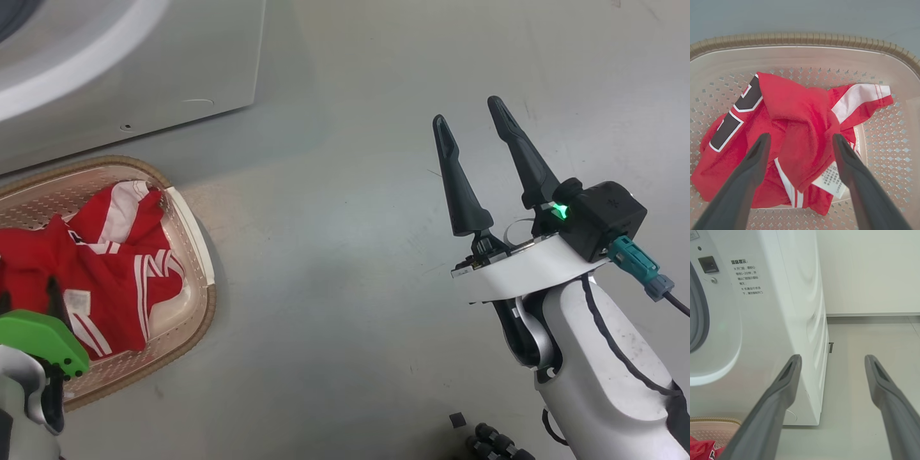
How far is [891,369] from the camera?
0.58m

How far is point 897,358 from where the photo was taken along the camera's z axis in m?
0.62

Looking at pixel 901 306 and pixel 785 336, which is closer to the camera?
pixel 785 336

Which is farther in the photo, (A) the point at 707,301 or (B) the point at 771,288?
(A) the point at 707,301

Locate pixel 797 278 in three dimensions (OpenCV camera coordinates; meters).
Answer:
(-0.014, -0.126, 0.318)

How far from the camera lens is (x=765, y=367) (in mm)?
318

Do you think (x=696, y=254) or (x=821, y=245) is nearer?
(x=696, y=254)

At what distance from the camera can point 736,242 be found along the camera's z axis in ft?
0.66

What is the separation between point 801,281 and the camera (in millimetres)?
348

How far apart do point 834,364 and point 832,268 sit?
0.42m

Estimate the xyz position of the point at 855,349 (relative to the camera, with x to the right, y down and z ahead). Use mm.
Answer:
(229, 19, 714)

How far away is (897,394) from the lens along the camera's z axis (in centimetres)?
7.2

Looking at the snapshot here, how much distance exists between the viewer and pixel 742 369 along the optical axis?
0.33 metres

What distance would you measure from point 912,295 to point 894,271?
0.15m

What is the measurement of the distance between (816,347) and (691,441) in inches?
14.76

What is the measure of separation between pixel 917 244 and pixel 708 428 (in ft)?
3.02

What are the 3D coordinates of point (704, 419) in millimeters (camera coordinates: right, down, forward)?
(-239, 178, 397)

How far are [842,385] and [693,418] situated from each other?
43.8 centimetres

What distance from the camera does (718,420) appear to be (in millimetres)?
392

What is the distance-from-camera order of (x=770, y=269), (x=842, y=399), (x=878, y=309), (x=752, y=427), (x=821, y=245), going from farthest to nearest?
(x=878, y=309) → (x=821, y=245) → (x=842, y=399) → (x=770, y=269) → (x=752, y=427)

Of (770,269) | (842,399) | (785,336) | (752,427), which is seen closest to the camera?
(752,427)

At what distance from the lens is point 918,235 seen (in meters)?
0.57

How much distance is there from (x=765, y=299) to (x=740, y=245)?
66mm
